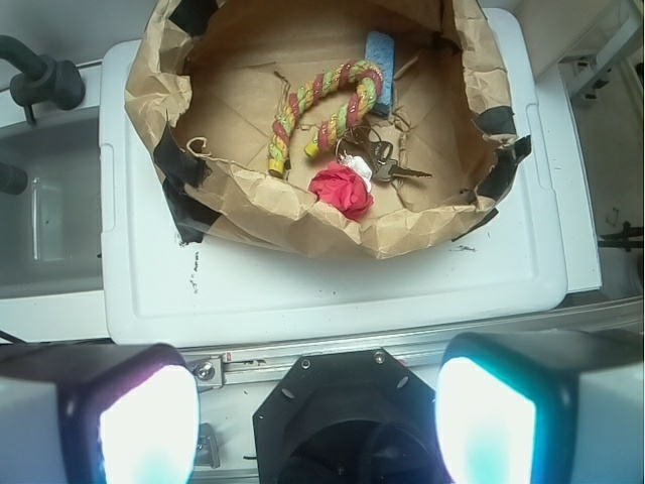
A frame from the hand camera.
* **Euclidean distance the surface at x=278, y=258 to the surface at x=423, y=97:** 19 centimetres
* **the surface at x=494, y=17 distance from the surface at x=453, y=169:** 16 centimetres
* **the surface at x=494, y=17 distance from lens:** 30 centimetres
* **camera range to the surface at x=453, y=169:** 29 centimetres
